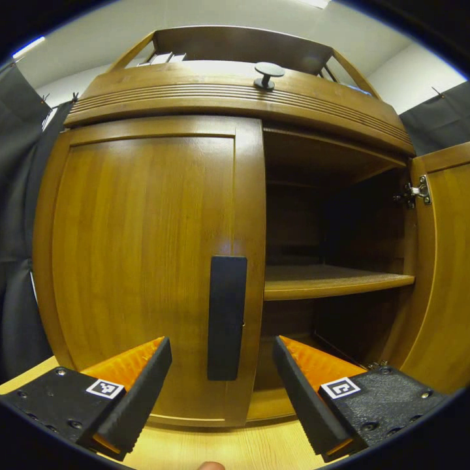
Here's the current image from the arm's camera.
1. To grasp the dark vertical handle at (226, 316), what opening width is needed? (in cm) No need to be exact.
3cm
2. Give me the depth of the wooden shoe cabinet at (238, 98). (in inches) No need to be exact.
8in
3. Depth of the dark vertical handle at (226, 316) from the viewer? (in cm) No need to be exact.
17cm
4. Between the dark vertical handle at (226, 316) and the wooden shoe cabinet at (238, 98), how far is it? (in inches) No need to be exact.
11in
